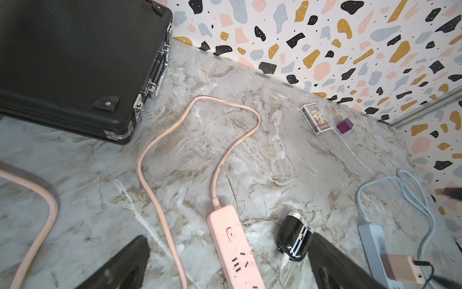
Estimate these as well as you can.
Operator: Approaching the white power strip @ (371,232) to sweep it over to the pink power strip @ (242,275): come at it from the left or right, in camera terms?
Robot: right
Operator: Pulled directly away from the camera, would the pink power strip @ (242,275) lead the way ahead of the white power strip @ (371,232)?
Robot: no
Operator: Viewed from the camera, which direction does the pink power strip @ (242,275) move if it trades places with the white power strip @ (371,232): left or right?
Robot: right
